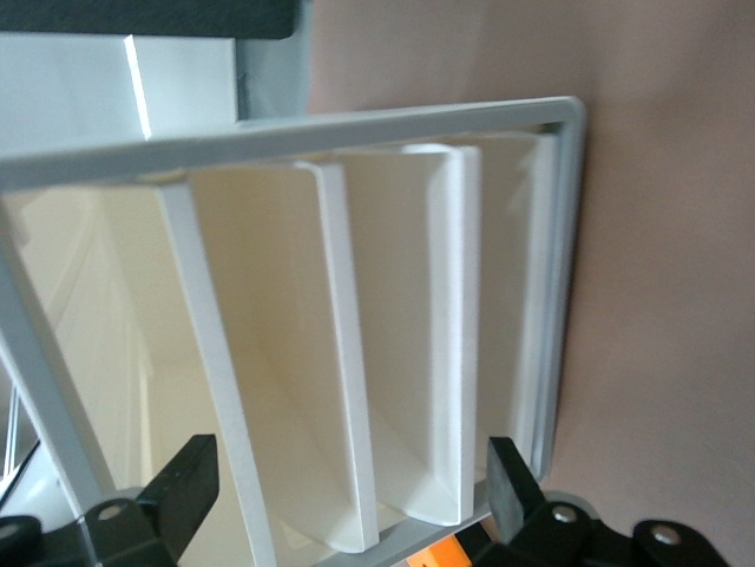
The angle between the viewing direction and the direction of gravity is 65°.
